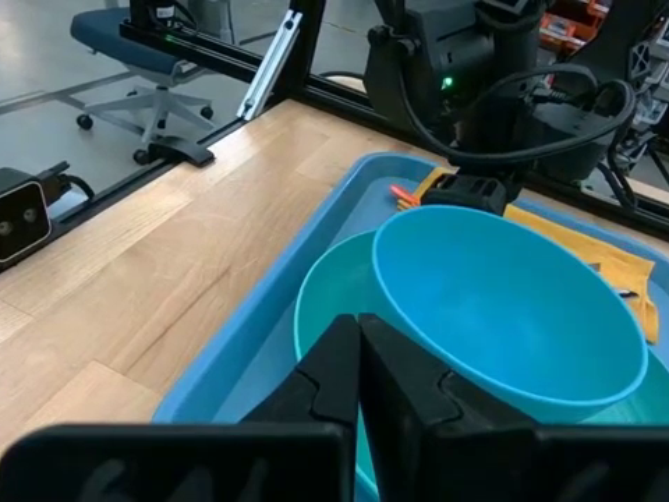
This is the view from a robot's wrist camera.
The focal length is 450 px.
I want to know how far the surface at column 370, row 87 is from the camera.
(a) 37 mm
(b) 157 mm
(c) 77 mm
(d) 320 mm
-> d
Where along the depth axis is the surface at column 17, row 384, counting from the camera?
(a) 221 mm
(b) 450 mm
(c) 917 mm
(d) 109 mm
-> a
Please tell me the depth of the surface at column 84, row 24 as seen from the camera.
(a) 1719 mm
(b) 2796 mm
-> a
By how much does the camera's distance to the surface at column 50, row 99 exceed its distance to the surface at column 193, row 163?
(a) 3163 mm
(b) 1707 mm
-> b
What's the as-the-crow-flies distance from the surface at column 84, row 24 to the surface at column 17, row 384?
(a) 1966 mm
(b) 3491 mm
-> a
Looking at this photo, what's the depth of the surface at column 156, row 294?
(a) 202 mm
(b) 139 mm
(c) 293 mm
-> c
